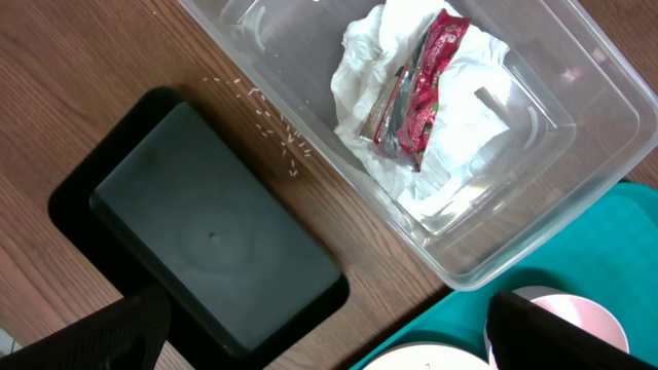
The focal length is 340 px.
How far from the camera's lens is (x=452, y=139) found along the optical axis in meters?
0.314

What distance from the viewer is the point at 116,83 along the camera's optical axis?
0.346 m

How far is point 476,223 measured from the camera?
1.106 feet

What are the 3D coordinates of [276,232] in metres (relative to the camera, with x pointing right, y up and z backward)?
(-0.058, -0.049, -0.356)

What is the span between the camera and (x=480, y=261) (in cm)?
34.6

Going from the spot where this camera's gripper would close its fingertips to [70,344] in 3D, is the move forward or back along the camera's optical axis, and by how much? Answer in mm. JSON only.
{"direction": "back", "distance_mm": 34}

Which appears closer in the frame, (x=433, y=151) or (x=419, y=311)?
(x=433, y=151)

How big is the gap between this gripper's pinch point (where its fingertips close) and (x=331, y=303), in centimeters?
27.6

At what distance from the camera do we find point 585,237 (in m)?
0.334

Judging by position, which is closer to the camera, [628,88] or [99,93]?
[628,88]

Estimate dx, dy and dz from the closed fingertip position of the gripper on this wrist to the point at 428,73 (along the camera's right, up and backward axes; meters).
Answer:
(0.079, 0.124, -0.172)

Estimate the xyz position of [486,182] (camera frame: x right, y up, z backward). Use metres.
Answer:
(0.154, 0.004, -0.329)

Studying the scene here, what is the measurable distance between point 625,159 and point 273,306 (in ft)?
1.099

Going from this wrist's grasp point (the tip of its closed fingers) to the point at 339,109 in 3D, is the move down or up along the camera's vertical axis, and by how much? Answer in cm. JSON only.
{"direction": "up", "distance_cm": 10.7}

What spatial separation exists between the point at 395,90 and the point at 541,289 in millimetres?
236

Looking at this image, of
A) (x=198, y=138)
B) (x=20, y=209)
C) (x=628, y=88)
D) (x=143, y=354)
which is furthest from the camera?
(x=20, y=209)

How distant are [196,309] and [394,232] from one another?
23.7 centimetres

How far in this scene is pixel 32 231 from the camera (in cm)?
37.6

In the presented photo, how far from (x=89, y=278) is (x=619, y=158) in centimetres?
51.6

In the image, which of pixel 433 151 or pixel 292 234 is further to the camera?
pixel 292 234

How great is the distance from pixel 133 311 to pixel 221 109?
29.4cm

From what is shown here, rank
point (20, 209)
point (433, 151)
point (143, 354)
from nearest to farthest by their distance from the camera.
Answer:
point (143, 354), point (433, 151), point (20, 209)

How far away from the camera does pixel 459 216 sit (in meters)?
0.338

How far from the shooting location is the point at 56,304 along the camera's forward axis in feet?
1.269

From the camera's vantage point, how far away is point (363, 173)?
0.335m

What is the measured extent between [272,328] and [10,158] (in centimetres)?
34.6

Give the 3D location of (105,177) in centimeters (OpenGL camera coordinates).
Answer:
(-24.5, 1.0, -36.0)
